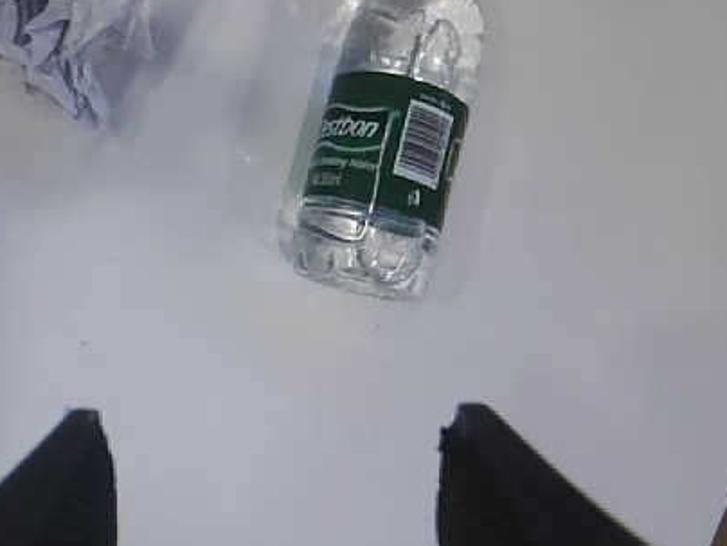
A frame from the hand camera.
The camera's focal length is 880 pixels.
Question: what depth is pixel 628,473 at
(in centimeters) Leave out the unit.
Answer: 45.4

Question: how far is the bottle @ 396,119 from pixel 54,179 in real life
(in centimeters) Leave out the unit.
Answer: 14.1

Question: Who is nearer to the camera, the paper ball @ 63,2 or pixel 414,339?
Answer: paper ball @ 63,2

Question: how far apart pixel 610,191 and the paper ball @ 63,2
(in centimeters) Leave out the unit.
Answer: 28.1

Question: quick check: pixel 53,545 or the bottle @ 396,119 closer to cam?
Answer: pixel 53,545

Question: Distance of pixel 628,473 relative to pixel 53,545? (in centimeters) Leave out the unit.
Answer: 40.7

